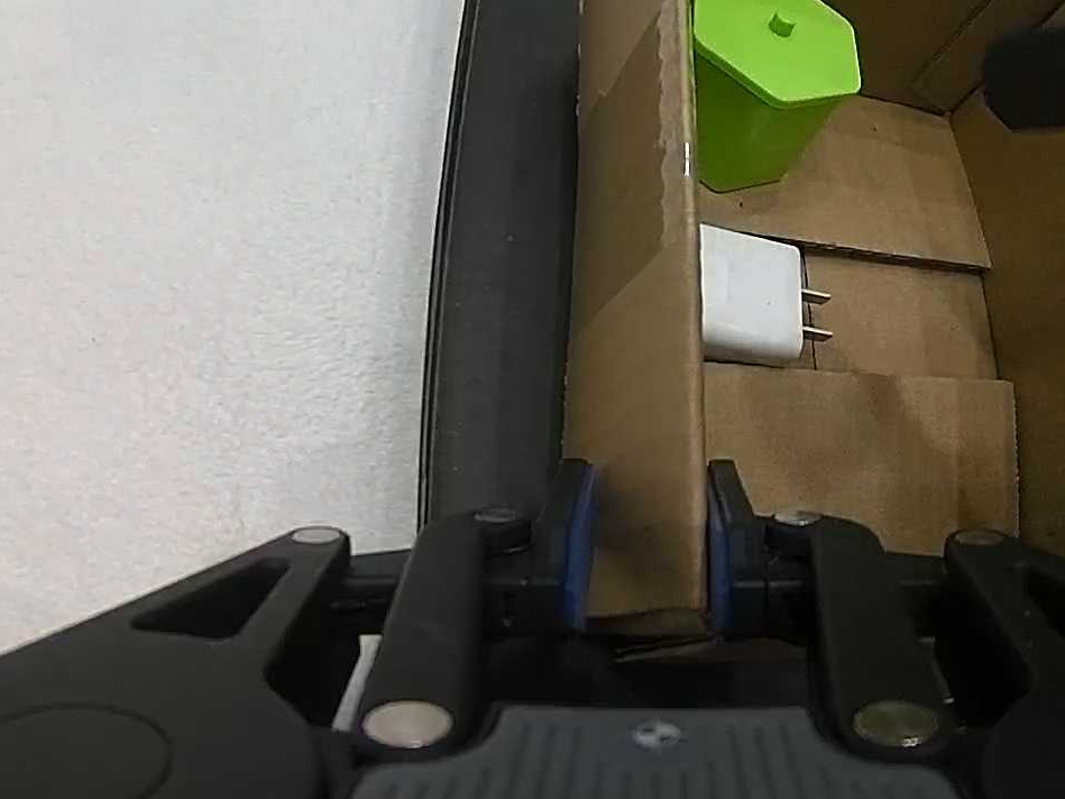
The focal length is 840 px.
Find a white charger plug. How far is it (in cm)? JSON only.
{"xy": [753, 296], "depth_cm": 23.6}
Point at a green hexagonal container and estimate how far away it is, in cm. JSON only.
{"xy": [768, 77], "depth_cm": 22.7}
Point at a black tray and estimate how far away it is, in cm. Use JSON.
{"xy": [483, 159], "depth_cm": 25.8}
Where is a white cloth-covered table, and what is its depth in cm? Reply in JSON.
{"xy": [100, 37], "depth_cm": 23.8}
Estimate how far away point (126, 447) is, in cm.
19.0
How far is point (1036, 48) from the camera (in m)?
0.122
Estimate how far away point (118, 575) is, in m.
0.176
